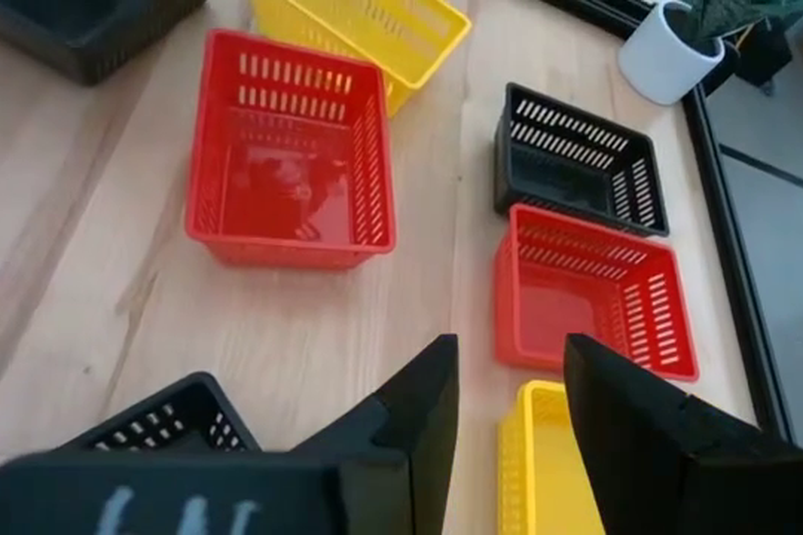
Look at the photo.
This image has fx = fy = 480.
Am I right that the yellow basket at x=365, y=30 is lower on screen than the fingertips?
no
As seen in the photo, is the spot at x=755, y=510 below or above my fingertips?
below
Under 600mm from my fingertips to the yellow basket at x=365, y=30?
yes
